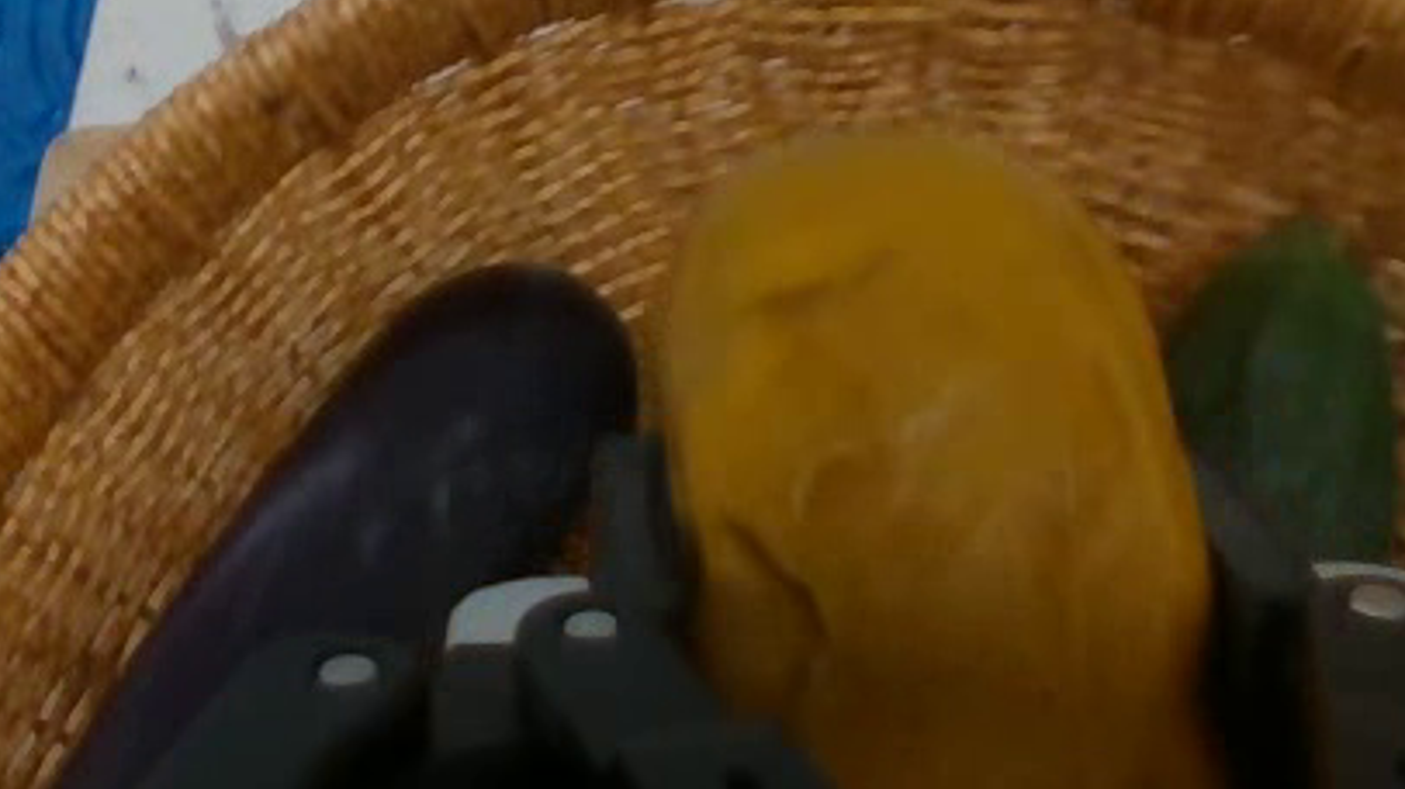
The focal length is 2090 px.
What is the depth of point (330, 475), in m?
0.29
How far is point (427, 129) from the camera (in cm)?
30.2
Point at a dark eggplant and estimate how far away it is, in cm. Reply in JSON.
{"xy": [392, 517], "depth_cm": 28.4}
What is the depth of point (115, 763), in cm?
27.6
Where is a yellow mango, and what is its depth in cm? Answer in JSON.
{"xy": [943, 479], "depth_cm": 16.2}
